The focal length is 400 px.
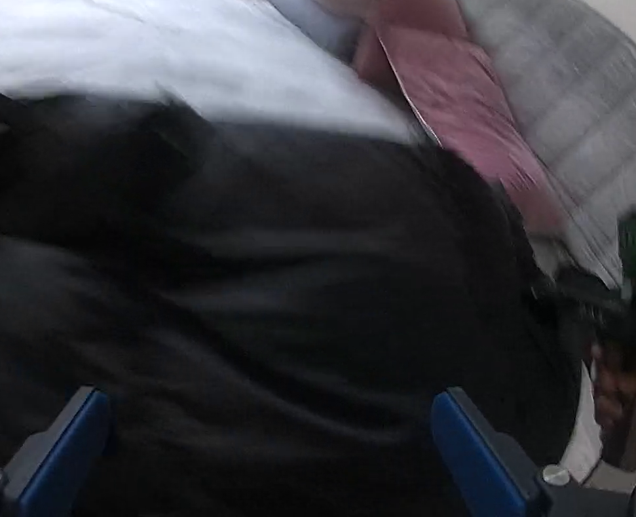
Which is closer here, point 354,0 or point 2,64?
point 2,64

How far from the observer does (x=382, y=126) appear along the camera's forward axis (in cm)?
97.7

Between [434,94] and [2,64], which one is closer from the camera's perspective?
[2,64]

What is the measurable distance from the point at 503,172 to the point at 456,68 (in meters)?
0.380

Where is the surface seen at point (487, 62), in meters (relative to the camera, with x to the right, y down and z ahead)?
(0.571, -0.645, 1.129)

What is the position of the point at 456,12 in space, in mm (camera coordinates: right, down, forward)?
(504, -857, 1152)

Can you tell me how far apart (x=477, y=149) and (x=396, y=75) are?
0.319 m

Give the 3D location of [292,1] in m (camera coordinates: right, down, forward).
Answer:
(-0.062, -0.896, 1.194)

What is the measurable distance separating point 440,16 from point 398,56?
0.916 feet

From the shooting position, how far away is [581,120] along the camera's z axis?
0.947 metres

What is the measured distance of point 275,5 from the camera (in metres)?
1.284

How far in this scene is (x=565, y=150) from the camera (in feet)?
3.256

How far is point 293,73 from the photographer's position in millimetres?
946

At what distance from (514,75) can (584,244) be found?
0.580m

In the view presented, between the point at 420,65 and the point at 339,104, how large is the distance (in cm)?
30.0

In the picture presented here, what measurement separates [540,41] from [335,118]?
81.9cm

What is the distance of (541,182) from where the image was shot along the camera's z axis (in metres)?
0.916

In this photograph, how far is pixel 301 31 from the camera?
48.08 inches

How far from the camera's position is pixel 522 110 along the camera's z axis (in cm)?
109.7

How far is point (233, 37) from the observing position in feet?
3.080
